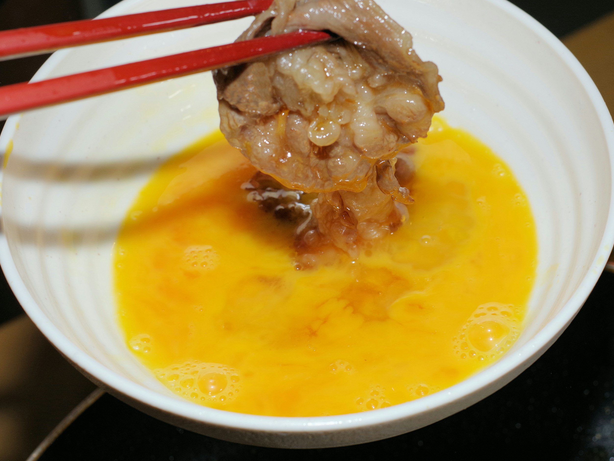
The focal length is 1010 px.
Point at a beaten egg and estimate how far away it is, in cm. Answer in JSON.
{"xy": [324, 314], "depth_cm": 22.2}
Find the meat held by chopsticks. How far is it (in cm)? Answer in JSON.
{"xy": [332, 115], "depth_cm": 20.9}
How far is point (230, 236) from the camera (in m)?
0.242
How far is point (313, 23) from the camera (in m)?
0.202
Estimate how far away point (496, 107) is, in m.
0.246
